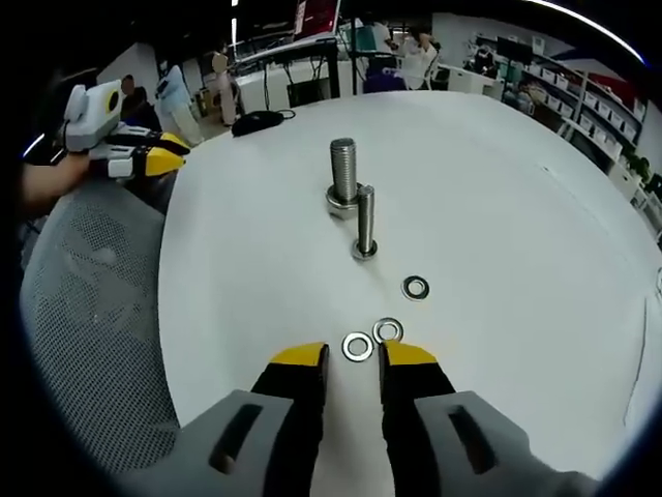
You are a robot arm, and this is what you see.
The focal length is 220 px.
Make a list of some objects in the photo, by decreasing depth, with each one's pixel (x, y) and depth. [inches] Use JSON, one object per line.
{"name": "black computer mouse", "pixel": [251, 122], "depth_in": 13.8}
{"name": "silver metal bolt", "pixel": [365, 246], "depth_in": 6.1}
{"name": "silver metal bolt", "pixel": [342, 150], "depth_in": 5.7}
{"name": "metal washer", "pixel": [352, 337], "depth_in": 4.9}
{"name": "metal washer", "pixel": [378, 339], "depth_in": 4.9}

